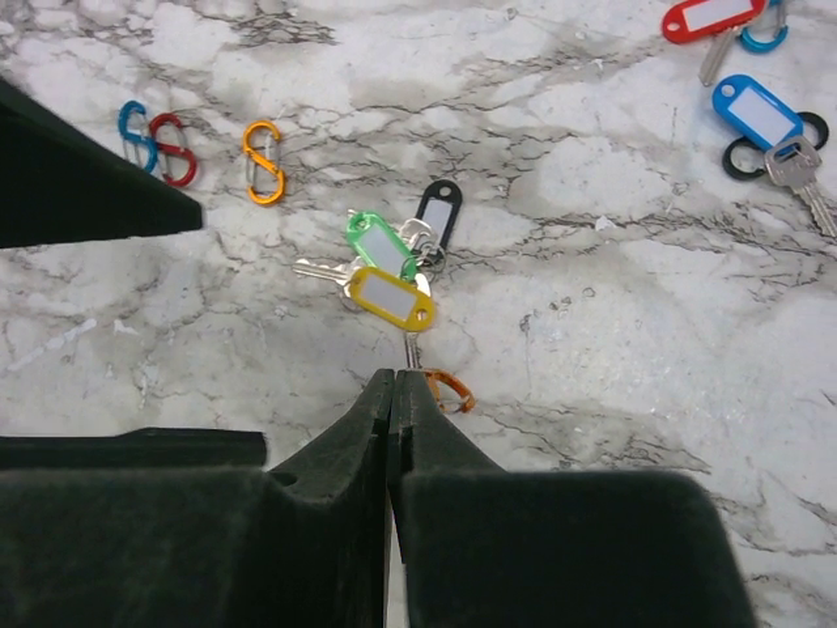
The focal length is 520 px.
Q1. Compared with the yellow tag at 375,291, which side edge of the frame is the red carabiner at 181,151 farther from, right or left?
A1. Right

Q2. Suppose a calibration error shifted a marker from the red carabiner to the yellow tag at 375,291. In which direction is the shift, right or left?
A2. Right

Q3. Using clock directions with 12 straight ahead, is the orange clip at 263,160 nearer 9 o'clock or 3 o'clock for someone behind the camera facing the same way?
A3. 9 o'clock

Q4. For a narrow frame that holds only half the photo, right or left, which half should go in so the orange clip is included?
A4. Left

